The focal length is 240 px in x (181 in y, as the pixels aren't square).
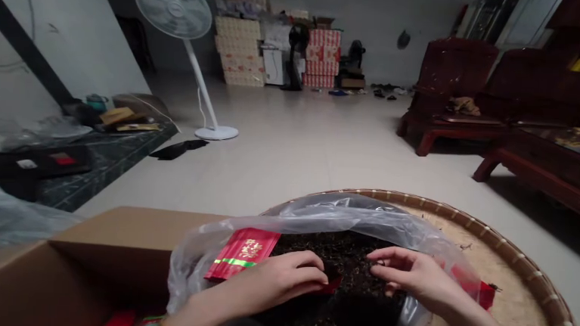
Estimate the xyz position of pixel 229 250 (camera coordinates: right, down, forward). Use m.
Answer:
(-0.102, 0.201, 0.414)

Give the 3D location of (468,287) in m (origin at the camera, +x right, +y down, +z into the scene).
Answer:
(0.307, 0.285, 0.319)

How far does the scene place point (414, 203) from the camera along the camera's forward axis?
0.65m

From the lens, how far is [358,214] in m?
0.41

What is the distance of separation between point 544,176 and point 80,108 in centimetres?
297.0

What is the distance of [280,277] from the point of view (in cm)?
24.3

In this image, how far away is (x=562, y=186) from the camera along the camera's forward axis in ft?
3.06

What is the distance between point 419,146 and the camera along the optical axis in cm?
194.2

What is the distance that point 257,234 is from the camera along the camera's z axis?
43.4 cm

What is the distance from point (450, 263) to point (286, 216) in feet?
1.05

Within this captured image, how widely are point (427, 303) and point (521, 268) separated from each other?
0.40 metres

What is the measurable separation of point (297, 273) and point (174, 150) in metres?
1.97

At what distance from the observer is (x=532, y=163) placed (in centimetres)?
111.4

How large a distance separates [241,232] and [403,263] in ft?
0.98

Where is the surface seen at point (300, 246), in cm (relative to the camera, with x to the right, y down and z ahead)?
(1.9, 20.5, 42.1)

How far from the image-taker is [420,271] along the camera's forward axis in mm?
237

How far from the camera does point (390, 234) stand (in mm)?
386
